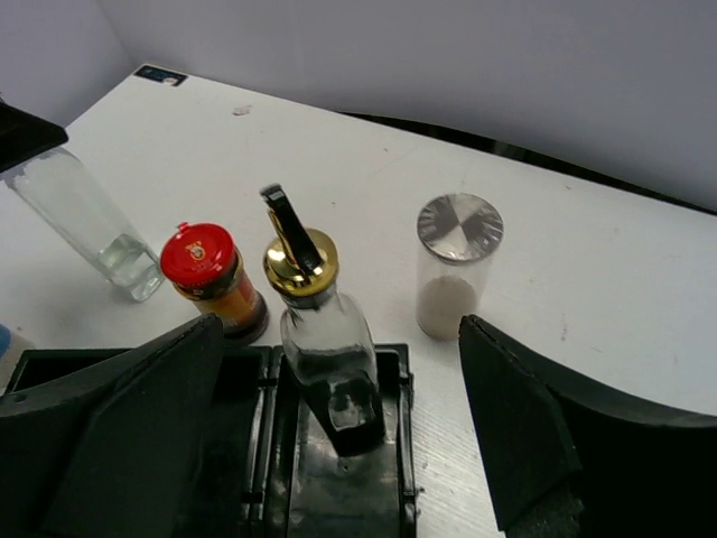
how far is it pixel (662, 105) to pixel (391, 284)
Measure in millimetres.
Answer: 362 mm
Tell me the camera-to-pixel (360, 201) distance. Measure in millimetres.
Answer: 581 mm
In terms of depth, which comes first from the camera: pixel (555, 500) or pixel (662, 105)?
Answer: pixel (555, 500)
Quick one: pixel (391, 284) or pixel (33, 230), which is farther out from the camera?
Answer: pixel (33, 230)
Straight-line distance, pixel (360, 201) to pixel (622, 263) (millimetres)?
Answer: 322 mm
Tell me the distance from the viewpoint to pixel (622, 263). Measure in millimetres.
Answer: 496 mm
